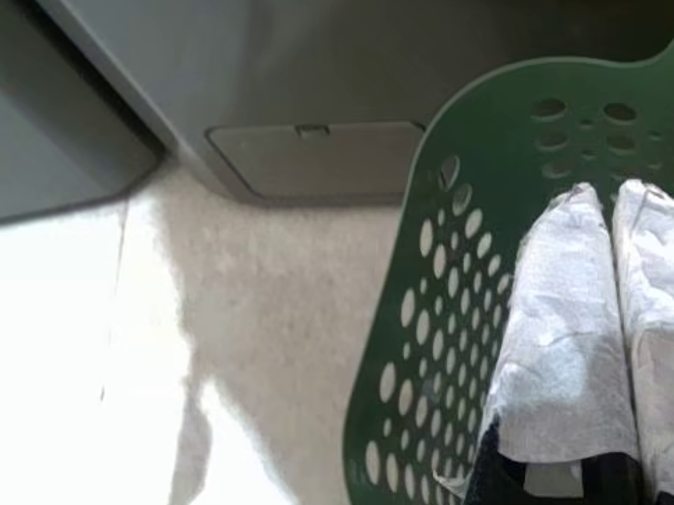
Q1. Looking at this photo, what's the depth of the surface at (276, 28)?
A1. The depth is 21.9 in.

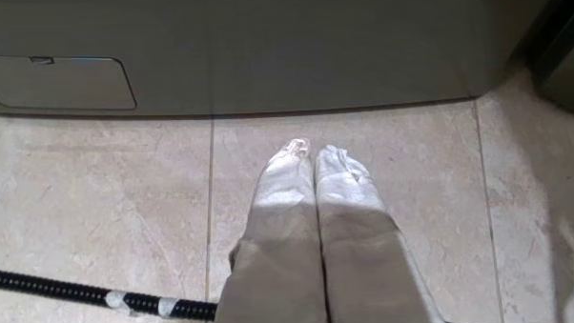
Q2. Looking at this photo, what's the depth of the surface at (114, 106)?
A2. The depth is 28.3 in.

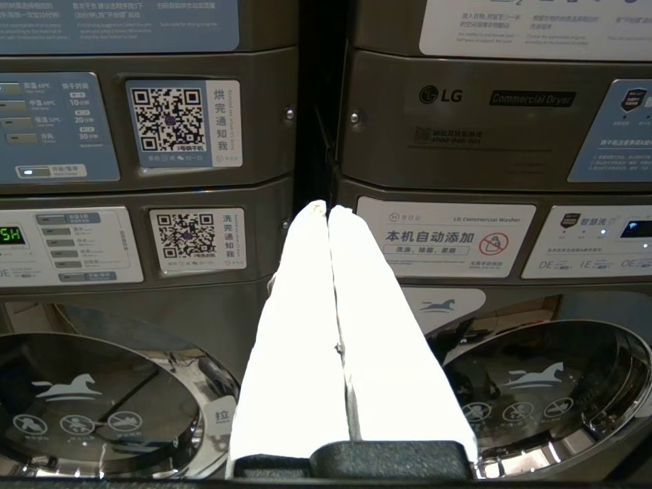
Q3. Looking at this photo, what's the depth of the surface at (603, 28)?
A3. The depth is 15.2 in.

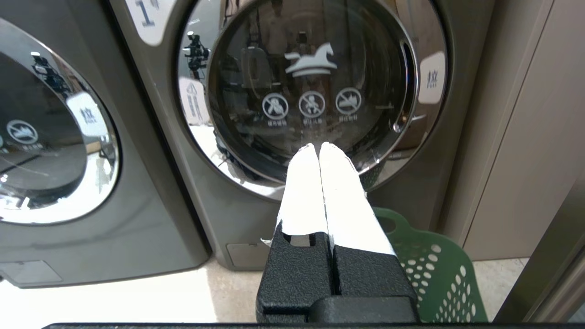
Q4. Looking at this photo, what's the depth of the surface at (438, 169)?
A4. The depth is 27.6 in.

